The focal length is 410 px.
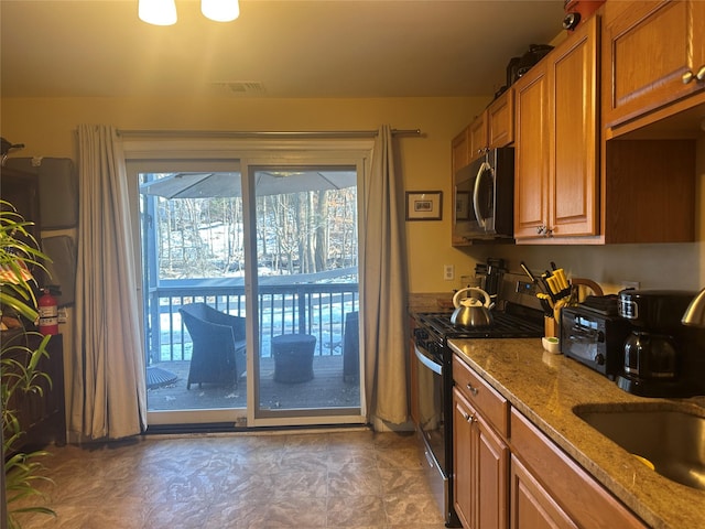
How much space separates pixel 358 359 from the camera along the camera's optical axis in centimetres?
322

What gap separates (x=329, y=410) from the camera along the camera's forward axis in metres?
3.17

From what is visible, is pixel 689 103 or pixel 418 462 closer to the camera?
pixel 689 103

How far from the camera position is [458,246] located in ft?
10.2

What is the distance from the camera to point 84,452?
2809 millimetres

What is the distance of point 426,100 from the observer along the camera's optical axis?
3.06 metres

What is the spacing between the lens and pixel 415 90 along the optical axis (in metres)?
2.92

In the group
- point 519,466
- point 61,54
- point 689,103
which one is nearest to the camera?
point 689,103

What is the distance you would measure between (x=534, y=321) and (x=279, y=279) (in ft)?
5.93

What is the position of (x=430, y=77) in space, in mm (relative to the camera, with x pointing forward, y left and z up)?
(2699, -508, 1222)

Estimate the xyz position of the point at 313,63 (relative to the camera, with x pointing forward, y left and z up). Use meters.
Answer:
(2.46, 0.23, 1.20)

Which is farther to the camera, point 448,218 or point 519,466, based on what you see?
point 448,218

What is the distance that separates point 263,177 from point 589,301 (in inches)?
92.3

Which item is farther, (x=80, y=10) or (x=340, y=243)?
(x=340, y=243)

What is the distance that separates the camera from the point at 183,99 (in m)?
2.97

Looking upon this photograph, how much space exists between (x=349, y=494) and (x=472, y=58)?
2598 millimetres

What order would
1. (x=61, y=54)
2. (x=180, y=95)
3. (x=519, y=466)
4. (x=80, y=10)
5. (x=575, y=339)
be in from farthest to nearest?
(x=180, y=95) → (x=61, y=54) → (x=80, y=10) → (x=575, y=339) → (x=519, y=466)

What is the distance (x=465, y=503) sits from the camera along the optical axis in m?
1.79

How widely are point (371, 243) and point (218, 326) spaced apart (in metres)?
1.42

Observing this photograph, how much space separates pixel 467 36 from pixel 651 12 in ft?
3.92

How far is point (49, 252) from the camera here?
2838 millimetres

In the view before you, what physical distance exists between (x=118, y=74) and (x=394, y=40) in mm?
1731

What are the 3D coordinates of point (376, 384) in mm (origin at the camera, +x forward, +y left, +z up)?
(3045, -175, -882)
